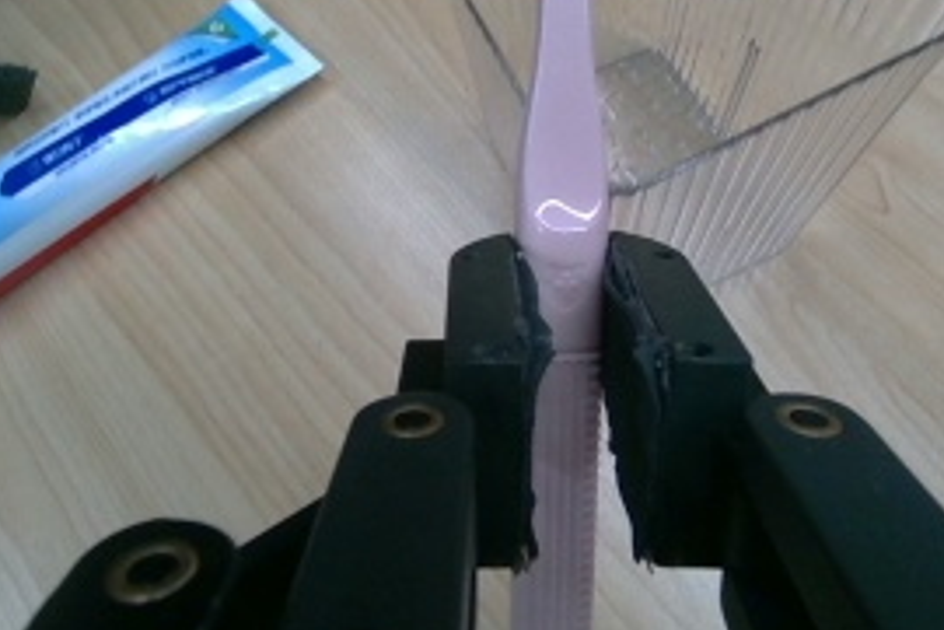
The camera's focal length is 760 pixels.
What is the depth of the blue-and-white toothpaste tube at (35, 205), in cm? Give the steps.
True size ≈ 3.6 cm
Opposite edges: (5, 160), (64, 247)
Size in the image = √((64 − 5)² + (247 − 160)²) = 105 px
Distance from the camera = focal length × true size / size in the image = 760 × 3.6 / 105 = 26.1 cm
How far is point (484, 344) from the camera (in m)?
0.079
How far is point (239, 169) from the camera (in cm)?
30.0
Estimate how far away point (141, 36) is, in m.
0.336
